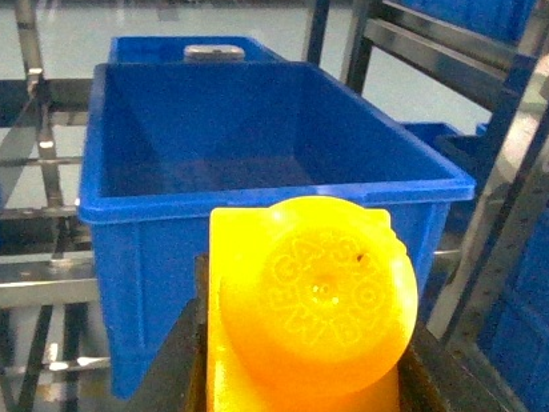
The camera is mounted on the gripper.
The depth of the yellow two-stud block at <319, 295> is 7.1 cm.
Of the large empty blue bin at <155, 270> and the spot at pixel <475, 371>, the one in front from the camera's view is the large empty blue bin at <155, 270>.
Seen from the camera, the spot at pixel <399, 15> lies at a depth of 122.4 cm.
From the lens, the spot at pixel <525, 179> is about 75.5 cm away.
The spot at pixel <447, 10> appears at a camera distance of 121.3 cm.
